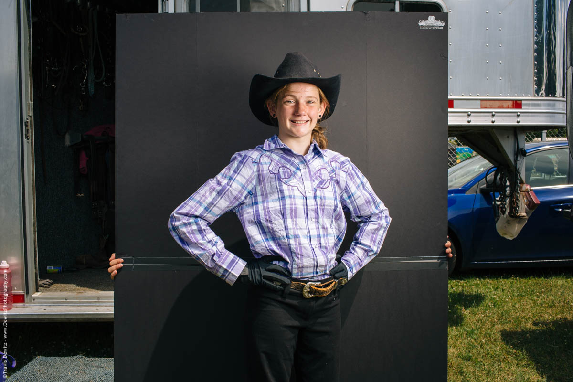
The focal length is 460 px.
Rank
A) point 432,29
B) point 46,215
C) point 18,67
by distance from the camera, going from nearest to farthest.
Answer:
point 432,29 → point 18,67 → point 46,215

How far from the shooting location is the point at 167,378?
249cm

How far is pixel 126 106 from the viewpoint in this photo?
245cm

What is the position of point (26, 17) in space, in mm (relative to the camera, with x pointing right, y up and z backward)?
(-1876, 1252, -3289)

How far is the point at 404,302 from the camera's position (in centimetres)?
254

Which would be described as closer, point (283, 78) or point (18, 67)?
point (283, 78)

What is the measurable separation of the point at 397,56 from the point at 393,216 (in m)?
0.87

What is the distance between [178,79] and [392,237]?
1.45 meters

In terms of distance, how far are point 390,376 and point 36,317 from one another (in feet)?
8.15

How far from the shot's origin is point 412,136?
250 centimetres

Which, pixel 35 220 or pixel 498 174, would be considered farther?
pixel 498 174

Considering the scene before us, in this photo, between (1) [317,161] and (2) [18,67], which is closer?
(1) [317,161]

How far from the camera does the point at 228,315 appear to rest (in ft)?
8.17

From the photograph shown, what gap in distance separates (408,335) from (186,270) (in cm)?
128

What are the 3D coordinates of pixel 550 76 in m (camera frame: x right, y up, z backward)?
(2.09, 0.91, -3.61)

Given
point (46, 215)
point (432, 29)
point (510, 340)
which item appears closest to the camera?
point (432, 29)

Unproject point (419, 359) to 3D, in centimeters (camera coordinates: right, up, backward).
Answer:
(74, -93, -252)

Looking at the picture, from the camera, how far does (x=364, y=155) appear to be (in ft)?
8.19

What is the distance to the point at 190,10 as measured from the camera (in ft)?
10.1

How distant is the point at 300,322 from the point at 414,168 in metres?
1.12

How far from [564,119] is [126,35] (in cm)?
339

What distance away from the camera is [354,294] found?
251 cm

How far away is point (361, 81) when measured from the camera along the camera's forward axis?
2.48 metres
